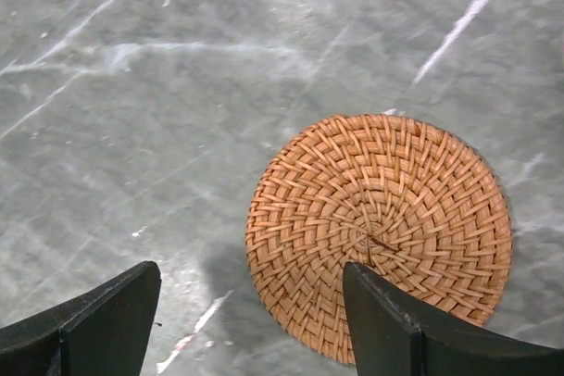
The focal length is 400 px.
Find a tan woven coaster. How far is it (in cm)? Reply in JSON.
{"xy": [380, 196], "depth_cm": 15.3}
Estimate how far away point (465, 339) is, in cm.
7.5
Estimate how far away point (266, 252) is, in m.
0.17
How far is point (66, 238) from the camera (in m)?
0.19
